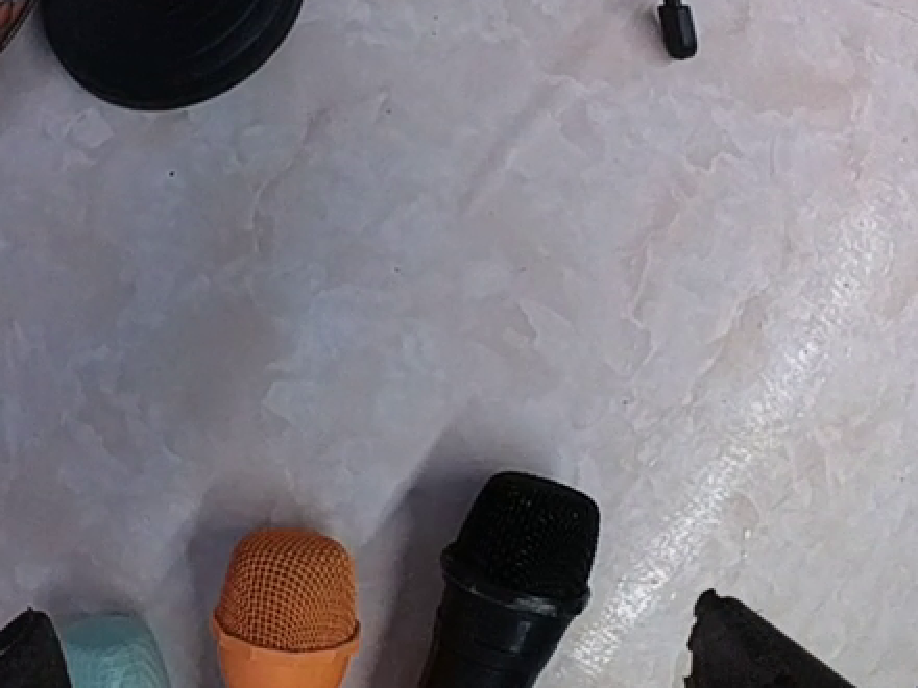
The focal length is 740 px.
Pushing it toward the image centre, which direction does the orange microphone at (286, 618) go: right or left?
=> right
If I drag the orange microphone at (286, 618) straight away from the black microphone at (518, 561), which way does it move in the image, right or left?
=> left
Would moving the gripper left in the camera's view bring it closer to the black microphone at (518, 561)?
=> no
